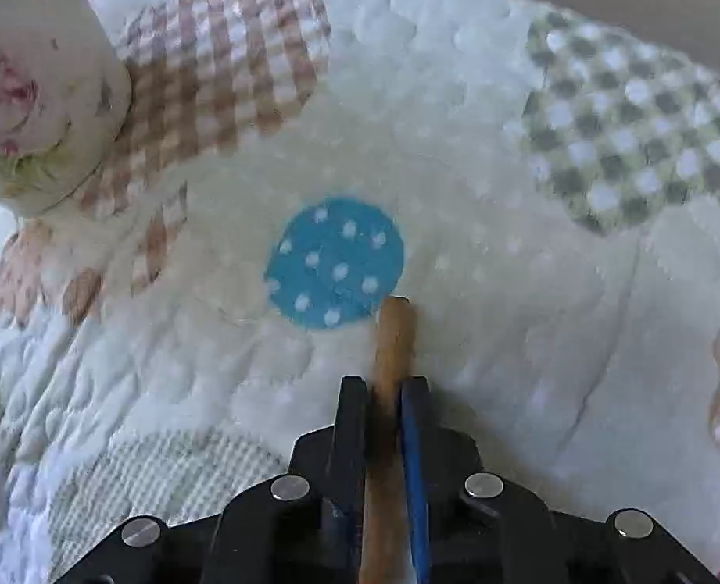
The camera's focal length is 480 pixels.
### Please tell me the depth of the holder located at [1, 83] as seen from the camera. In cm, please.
Roughly 11.7 cm from the viewpoint.

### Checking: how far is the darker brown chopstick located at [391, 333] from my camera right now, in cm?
12.8 cm or so.

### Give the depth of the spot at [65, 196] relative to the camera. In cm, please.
It's 17.7 cm away.

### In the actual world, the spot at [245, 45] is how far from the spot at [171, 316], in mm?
Straight line: 116 mm.

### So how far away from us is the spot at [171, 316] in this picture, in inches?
Depth: 5.8 in.

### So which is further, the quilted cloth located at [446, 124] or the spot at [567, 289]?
The quilted cloth located at [446, 124] is the more distant one.

